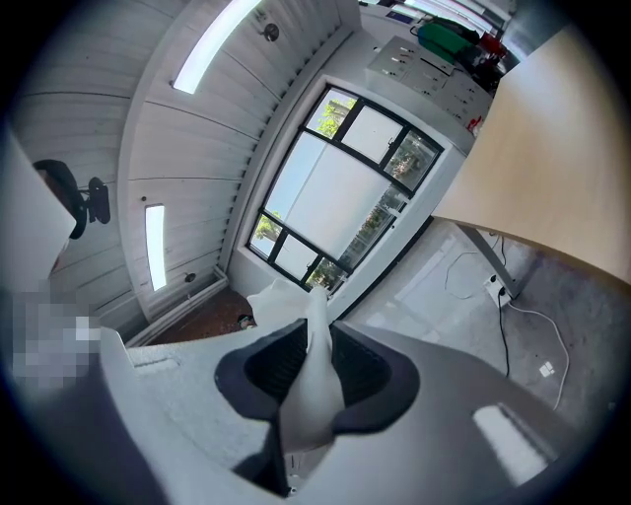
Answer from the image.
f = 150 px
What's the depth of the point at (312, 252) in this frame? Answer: 273.4 cm
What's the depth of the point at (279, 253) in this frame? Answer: 292.5 cm
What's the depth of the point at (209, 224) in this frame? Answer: 210.5 cm
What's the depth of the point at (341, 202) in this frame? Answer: 232.2 cm
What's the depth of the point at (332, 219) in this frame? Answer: 244.5 cm
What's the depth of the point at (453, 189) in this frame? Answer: 44.7 cm
